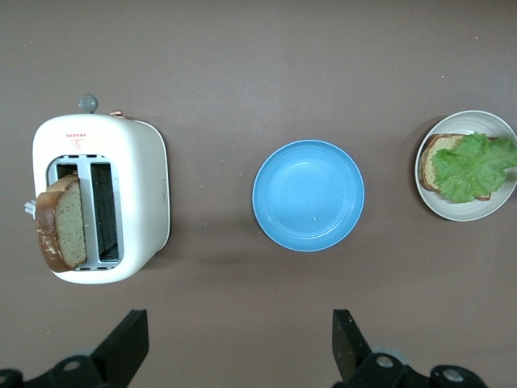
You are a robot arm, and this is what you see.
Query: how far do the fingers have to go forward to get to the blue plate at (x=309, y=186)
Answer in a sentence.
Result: Measured along the approach axis, the fingertips are short of the blue plate by 40.6 centimeters.
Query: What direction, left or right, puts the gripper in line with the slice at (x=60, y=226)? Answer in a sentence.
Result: Horizontally, the slice at (x=60, y=226) is offset from the gripper to the left.
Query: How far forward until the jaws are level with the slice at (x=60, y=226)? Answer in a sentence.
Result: The along-axis distance from the fingertips to the slice at (x=60, y=226) works out to 18.3 centimeters.
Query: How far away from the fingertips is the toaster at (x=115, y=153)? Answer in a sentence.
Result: From the end effector fingertips to the toaster it is 30.6 centimeters.
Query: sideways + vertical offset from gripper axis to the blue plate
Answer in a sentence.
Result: To center the blue plate on the tool axis, the gripper moves 9.7 centimeters right and 4.7 centimeters up.
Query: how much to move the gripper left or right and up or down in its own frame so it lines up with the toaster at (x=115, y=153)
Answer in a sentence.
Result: To center the toaster at (x=115, y=153) on the tool axis, the gripper moves 17.2 centimeters left and 9.7 centimeters up.
